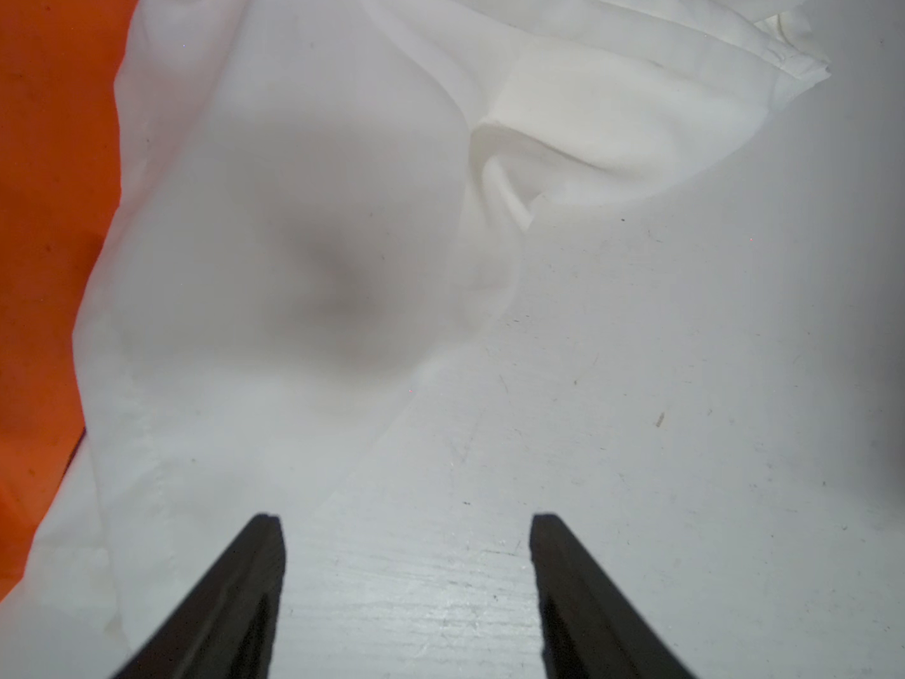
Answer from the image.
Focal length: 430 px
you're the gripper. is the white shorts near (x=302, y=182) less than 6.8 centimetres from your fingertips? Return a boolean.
false

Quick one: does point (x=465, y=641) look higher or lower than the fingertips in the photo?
lower

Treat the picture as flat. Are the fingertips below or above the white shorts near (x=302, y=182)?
below

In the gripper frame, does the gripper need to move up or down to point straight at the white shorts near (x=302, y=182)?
up

